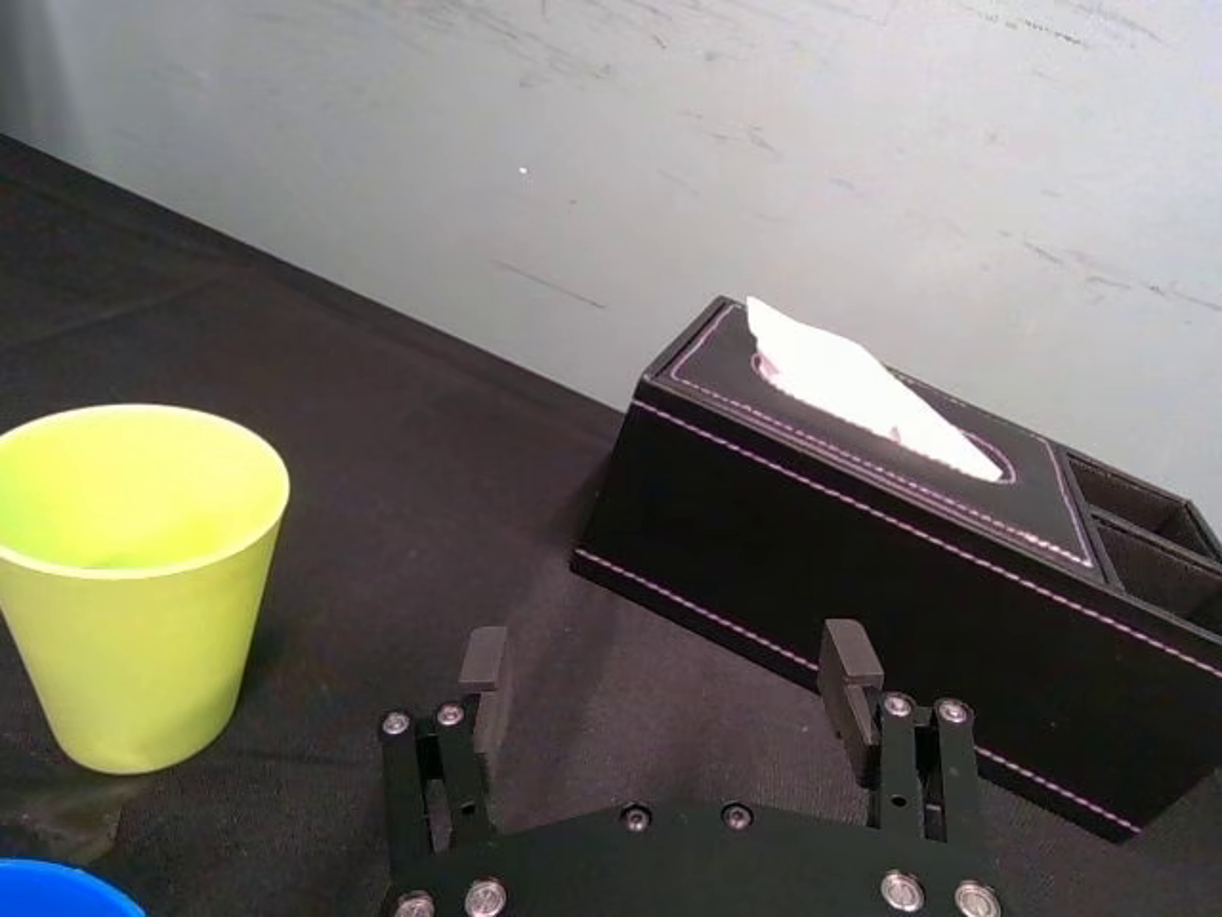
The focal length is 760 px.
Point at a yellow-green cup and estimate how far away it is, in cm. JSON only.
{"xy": [132, 585], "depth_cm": 15.3}
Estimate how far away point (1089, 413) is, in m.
0.60
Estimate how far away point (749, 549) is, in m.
0.28
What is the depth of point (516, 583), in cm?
30.2
